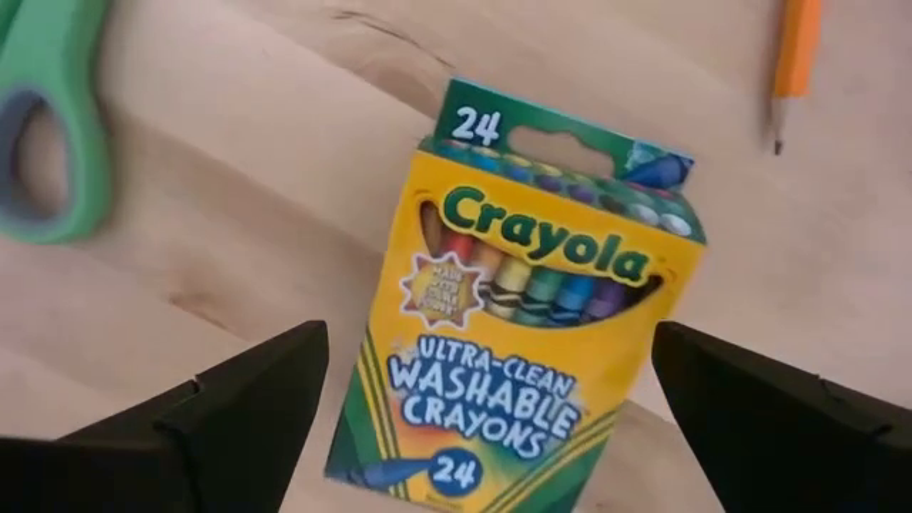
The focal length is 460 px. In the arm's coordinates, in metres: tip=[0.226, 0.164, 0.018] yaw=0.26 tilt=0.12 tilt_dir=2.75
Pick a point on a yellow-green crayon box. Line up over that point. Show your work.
Yellow-green crayon box: at (543, 254)
Where the gripper would land: (506, 335)
Offset right in the picture ≈ 0.007 m
Offset up in the picture ≈ 0.020 m
Picture right, in the arm's axes = (cos(yaw), sin(yaw)) = (cos(0.26), sin(0.26)) = (0.966, 0.257)
Picture up, in the arm's axes = (-sin(yaw), cos(yaw)) = (-0.257, 0.966)
Move = offset right × picture right + offset up × picture up = 0.007 × (0.966, 0.257) + 0.020 × (-0.257, 0.966) = (0.002, 0.021) m
Goal = tip + move = (0.226, 0.164) + (0.002, 0.021) = (0.228, 0.185) m
Distance to move = √(0.002² + 0.021²) = 0.021 m
Lined up already (within 0.02 m)? 0.021 ≥ 0.02, so no
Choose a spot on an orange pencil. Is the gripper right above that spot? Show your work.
Orange pencil: at (793, 63)
Where the gripper would land: (506, 335)
Offset right in the picture ≈ 0.067 m
Offset up in the picture ≈ 0.063 m
Picture right, in the arm's axes = (cos(yaw), sin(yaw)) = (cos(0.26), sin(0.26)) = (0.966, 0.257)
Picture up, in the arm's axes = (-sin(yaw), cos(yaw)) = (-0.257, 0.966)
Move = offset right × picture right + offset up × picture up = 0.067 × (0.966, 0.257) + 0.063 × (-0.257, 0.966) = (0.049, 0.078) m
Goal = tip + move = (0.226, 0.164) + (0.049, 0.078) = (0.275, 0.242) m
Distance to move = √(0.049² + 0.078²) = 0.092 m
Lined up (within 0.02 m)? 0.092 ≥ 0.02, so no
